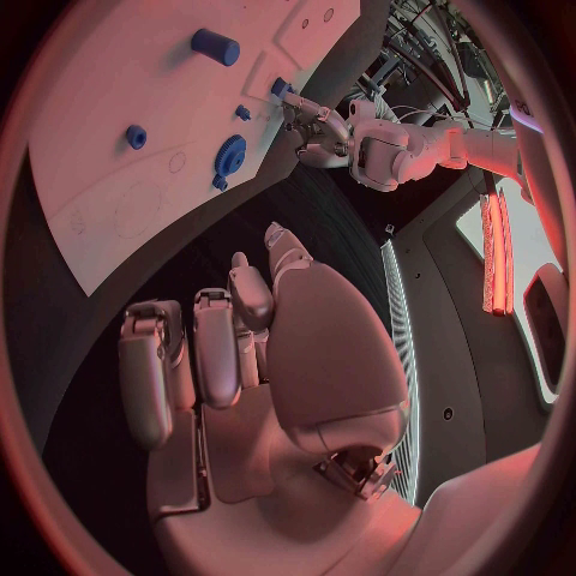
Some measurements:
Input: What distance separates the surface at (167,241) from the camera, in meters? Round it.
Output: roughly 0.25m
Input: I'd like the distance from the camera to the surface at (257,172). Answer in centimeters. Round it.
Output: roughly 38cm
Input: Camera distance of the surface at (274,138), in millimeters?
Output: roughly 315mm
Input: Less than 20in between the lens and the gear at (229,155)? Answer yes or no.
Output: yes
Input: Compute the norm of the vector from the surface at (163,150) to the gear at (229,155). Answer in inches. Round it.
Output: roughly 5in
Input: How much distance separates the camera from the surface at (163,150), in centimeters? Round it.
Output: roughly 11cm
